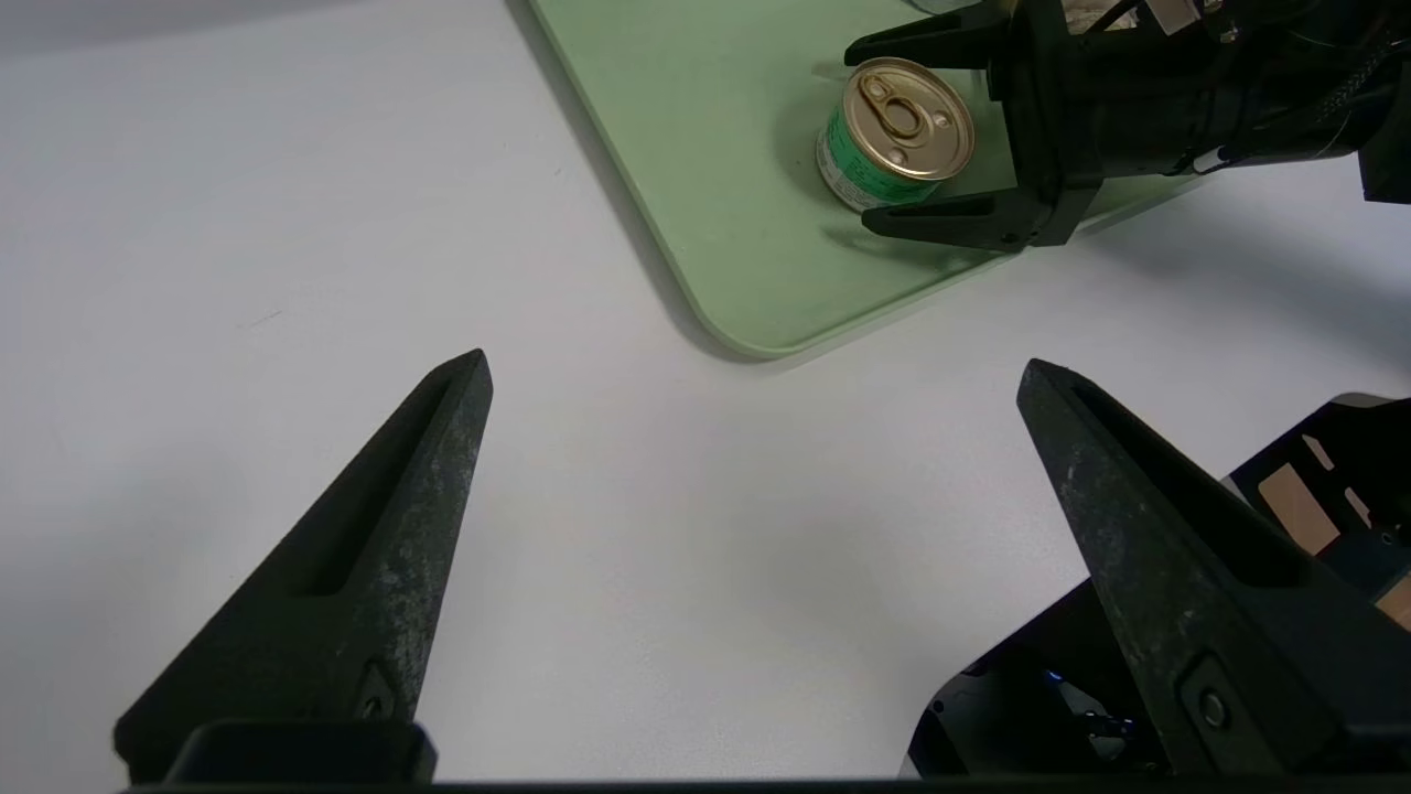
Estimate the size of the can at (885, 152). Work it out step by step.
Physical size ~ 7.3 cm
Edge pixels: (848, 205), (939, 78)
Apparent size = sqrt((939 - 848)**2 + (205 - 78)**2) = 156 px
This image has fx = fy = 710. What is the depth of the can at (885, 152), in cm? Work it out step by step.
Distance = focal length * physical size / apparent size = 710 * 7.3 / 156 = 33.2 cm
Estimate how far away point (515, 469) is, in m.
0.261
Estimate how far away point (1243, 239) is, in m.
0.406
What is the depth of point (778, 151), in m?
0.336
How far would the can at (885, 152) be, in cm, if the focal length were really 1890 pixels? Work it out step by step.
Distance = focal length * physical size / apparent size = 1890 * 7.3 / 156 = 88.4 cm
